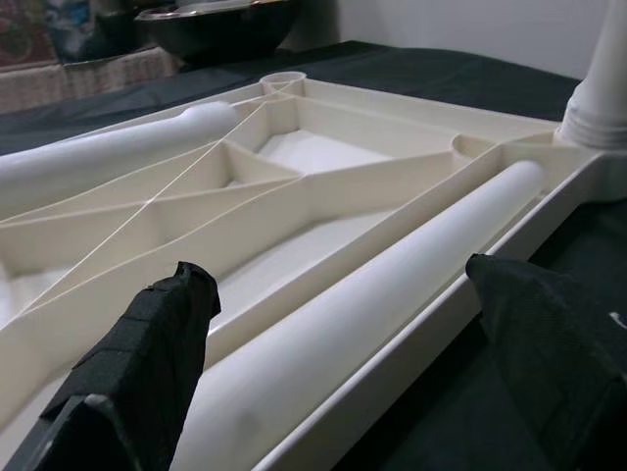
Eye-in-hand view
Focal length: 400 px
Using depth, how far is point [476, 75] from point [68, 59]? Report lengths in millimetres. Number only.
865
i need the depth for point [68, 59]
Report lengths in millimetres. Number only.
885
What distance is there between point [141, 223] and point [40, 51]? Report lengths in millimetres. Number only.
906
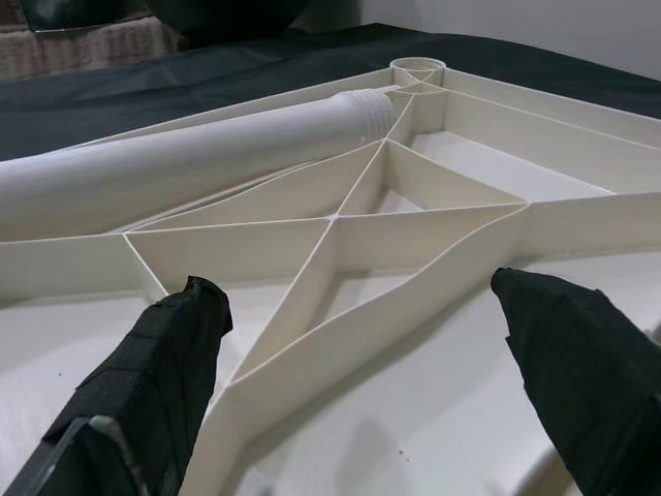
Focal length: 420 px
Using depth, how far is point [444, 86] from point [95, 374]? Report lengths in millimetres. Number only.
404
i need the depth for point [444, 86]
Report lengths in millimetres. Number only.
402
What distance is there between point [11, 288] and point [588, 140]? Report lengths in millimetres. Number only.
352
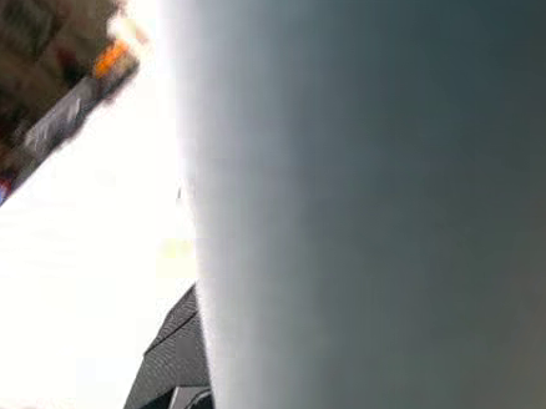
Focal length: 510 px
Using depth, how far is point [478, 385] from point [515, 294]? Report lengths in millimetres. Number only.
11
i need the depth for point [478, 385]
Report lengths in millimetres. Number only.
52
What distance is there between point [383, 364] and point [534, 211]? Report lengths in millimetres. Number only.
21
